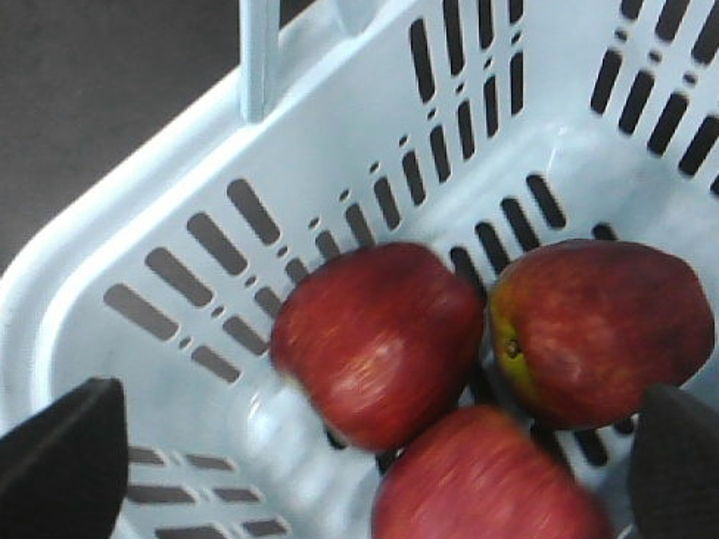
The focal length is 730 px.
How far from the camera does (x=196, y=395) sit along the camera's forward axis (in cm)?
28.4

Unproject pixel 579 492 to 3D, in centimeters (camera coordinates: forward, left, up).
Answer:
(23.7, -7.1, -7.2)

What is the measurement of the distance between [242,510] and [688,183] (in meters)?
0.235

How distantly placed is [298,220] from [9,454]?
0.173 m

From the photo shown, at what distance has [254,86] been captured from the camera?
20.6 centimetres

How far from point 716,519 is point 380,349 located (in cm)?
17.6

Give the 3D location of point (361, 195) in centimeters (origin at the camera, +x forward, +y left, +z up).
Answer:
(28.1, -0.1, 2.9)

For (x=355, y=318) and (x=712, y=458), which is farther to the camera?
(x=355, y=318)

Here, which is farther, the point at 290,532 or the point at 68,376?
the point at 290,532

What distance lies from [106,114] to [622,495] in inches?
12.81

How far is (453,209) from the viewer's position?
341 millimetres

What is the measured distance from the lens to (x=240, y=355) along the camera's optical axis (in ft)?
0.974

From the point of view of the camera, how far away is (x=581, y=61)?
30.6 cm

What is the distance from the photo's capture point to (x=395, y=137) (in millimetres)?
272

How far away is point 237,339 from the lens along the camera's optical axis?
0.945 feet

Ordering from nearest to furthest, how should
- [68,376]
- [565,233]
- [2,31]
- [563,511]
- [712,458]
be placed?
1. [712,458]
2. [68,376]
3. [563,511]
4. [565,233]
5. [2,31]

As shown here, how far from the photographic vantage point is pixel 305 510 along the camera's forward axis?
31.0cm

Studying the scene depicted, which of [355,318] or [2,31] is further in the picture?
[2,31]

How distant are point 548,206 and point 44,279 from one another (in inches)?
8.78

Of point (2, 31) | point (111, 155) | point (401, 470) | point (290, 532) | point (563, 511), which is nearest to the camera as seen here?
point (563, 511)

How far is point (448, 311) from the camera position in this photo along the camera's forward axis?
275 millimetres

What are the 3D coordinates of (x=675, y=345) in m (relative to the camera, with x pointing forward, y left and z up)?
(0.252, -0.110, -0.026)

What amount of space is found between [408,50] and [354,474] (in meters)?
0.177
